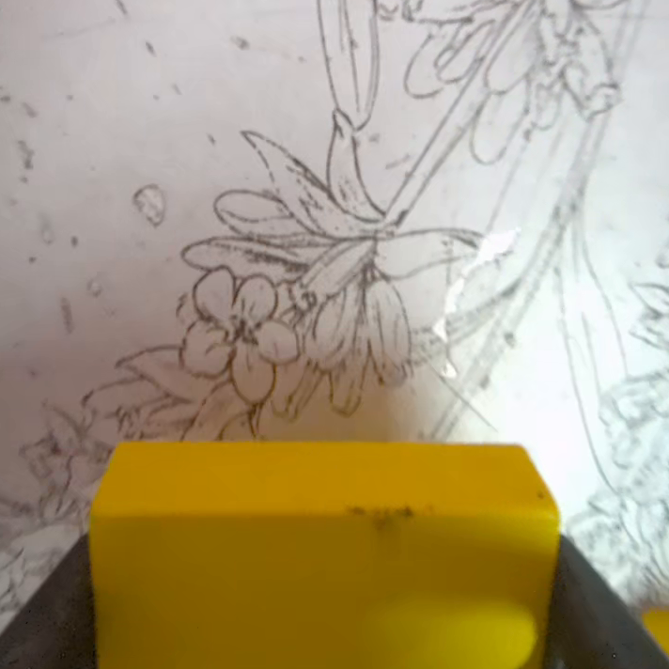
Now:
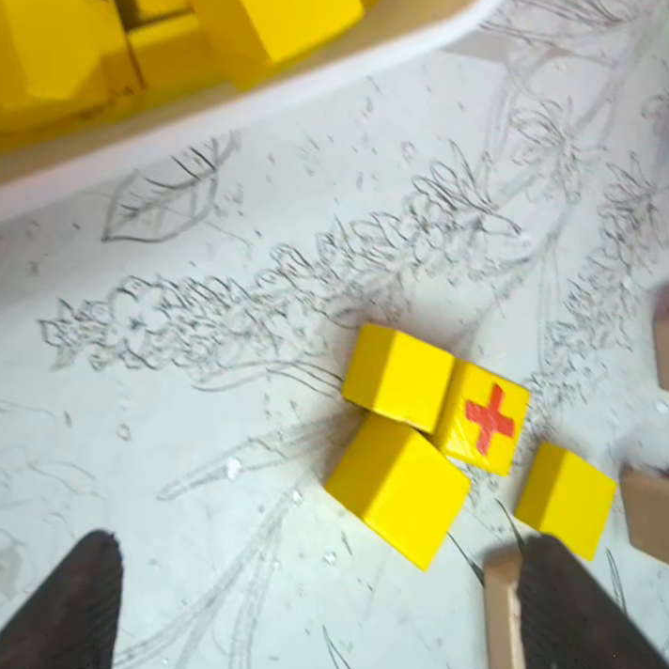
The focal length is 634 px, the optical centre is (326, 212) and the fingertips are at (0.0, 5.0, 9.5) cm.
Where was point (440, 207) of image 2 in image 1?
[265, 279]
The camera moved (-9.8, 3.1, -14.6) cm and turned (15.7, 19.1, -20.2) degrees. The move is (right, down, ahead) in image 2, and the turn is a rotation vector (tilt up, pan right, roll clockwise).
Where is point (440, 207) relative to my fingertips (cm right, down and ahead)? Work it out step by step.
In image 1: (265, 279)
Lens distortion: small
Without the rotation = (265, 279) rotated by (-15.7, -19.1, 20.2) degrees = (-32, 407)
Shift in x = -32 − 440 = -472 px
Pixels from centre = -32 − 326 = -358 px
Depth = (focal length × move right − pixels from centre × move ahead) ÷ shift = (634 × (-9.8) − (-358) × (-14.6)) ÷ (-472) = (-6213.2 − 5226.8) ÷ (-472) = -11440 ÷ (-472) = 24.2 cm
Right of the camera = (x − centre x) × depth ÷ focal length = (440 − 326) × 24.2 ÷ 634 = 4.4 cm
Down from the camera = (y − centre y) × depth ÷ focal length = (207 − 212) × 24.2 ÷ 634 = -0.2 cm
Offset = (right, down, depth) − fingertips = (4.4, -0.2, 24.2) − (0.0, 5.0, 9.5) = (4.4, -5.2, 14.7) cm
Between the fingers? no
